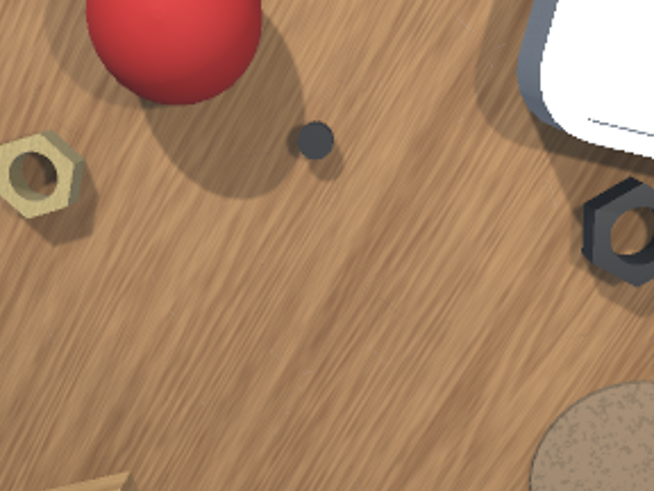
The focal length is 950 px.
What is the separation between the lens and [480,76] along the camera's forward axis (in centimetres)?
40.8

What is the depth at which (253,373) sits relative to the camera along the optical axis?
1.439ft

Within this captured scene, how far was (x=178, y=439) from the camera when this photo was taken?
0.447 metres

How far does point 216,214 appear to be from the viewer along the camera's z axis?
42.4 cm

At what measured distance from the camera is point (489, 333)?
0.431m

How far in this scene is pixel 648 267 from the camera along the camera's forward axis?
40.2 cm

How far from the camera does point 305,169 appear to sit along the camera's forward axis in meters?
0.418

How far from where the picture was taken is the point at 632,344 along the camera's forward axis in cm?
43.0
